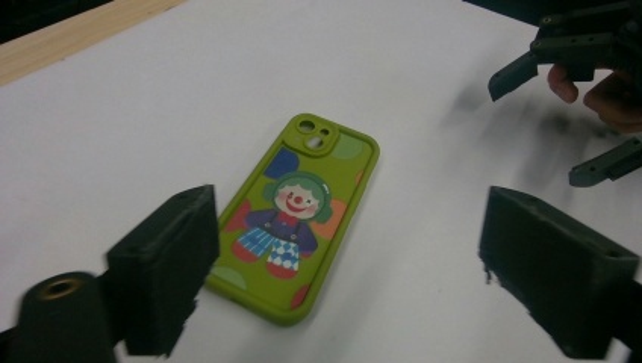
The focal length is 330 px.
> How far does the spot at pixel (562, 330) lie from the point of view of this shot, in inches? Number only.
2.7
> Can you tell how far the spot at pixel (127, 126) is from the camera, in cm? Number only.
25.8
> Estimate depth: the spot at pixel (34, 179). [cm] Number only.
22.3
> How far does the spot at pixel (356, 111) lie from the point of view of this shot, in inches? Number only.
11.6
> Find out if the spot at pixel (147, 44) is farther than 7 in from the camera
Yep.
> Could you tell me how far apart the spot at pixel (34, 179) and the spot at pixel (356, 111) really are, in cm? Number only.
24.6
